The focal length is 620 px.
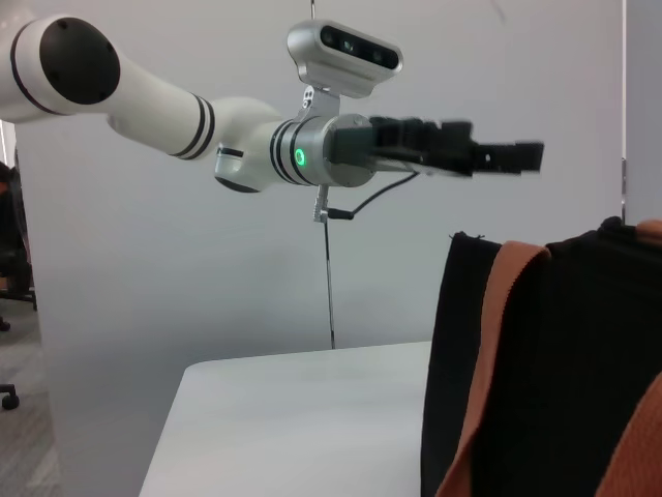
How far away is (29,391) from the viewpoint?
2.55 m

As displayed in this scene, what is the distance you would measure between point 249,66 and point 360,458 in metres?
0.50

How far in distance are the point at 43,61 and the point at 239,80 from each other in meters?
0.40

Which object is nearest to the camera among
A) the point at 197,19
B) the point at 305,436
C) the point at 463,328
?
the point at 463,328

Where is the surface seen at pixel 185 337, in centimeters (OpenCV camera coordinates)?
(-20.2, 11.6, 83.4)

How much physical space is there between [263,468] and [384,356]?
0.30 m

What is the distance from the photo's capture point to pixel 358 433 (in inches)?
22.51

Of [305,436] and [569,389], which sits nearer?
[569,389]

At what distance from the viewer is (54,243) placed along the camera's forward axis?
0.80m

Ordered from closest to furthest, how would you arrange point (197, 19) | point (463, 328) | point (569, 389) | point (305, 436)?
point (569, 389)
point (463, 328)
point (305, 436)
point (197, 19)

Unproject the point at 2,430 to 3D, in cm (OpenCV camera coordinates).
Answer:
(-117.5, 63.1, 221.3)

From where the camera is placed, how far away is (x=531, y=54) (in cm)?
81.6

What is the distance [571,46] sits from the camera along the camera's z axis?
0.82 m

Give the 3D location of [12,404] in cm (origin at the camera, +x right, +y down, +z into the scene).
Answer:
(-124.8, 59.3, 242.9)

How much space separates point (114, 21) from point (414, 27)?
1.208ft

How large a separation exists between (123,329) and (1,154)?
3040mm

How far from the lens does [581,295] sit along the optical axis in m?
0.28

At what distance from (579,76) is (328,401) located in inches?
20.96

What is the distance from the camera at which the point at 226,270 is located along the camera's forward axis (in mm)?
824

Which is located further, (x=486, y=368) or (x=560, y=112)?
(x=560, y=112)

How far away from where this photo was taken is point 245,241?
0.82 metres

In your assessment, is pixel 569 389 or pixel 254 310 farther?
pixel 254 310

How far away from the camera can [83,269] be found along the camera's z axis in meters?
0.81
